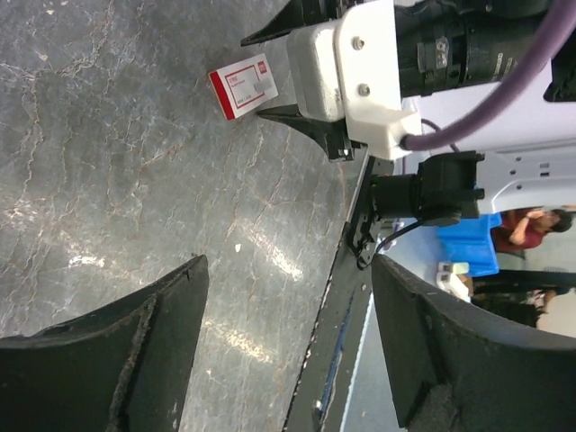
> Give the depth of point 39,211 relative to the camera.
It's roughly 179 millimeters from the lens.
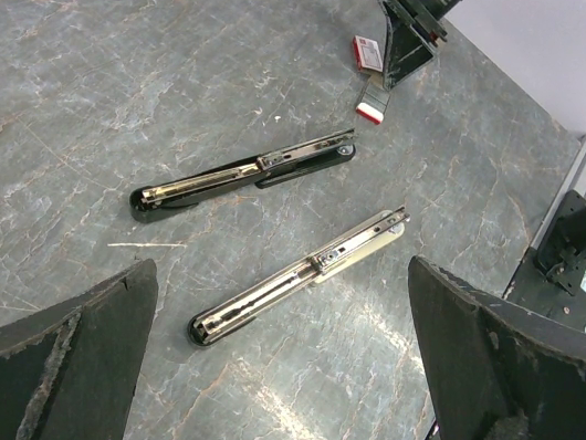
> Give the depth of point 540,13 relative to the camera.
It's roughly 760 millimeters from the lens.
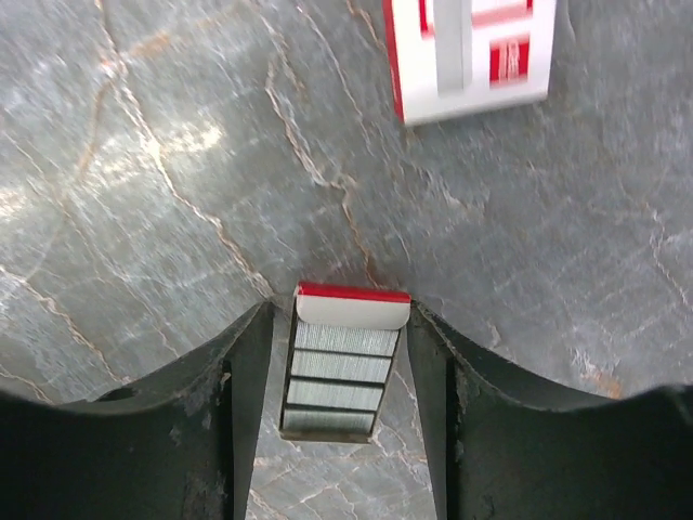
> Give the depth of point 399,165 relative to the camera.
It's roughly 130 millimeters from the lens.
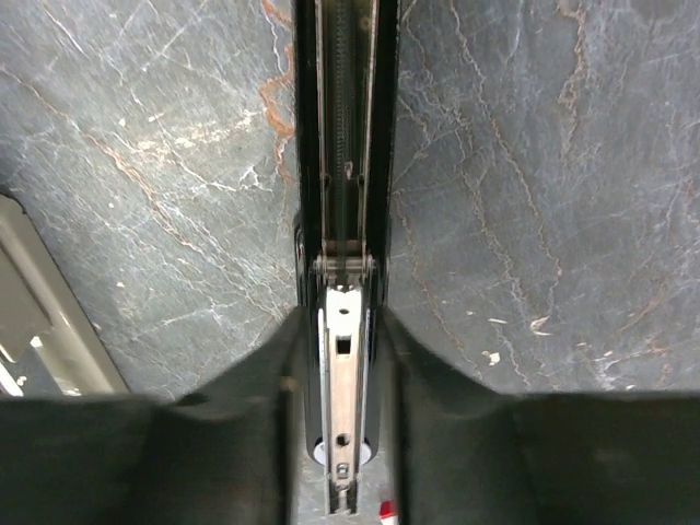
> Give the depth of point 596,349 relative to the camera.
It's roughly 187 millimeters from the lens.
